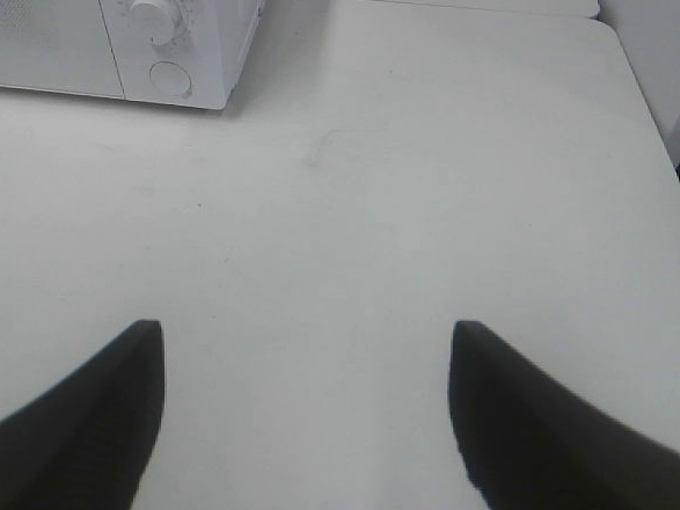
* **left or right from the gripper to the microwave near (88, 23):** left
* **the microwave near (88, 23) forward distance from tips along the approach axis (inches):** 15.7
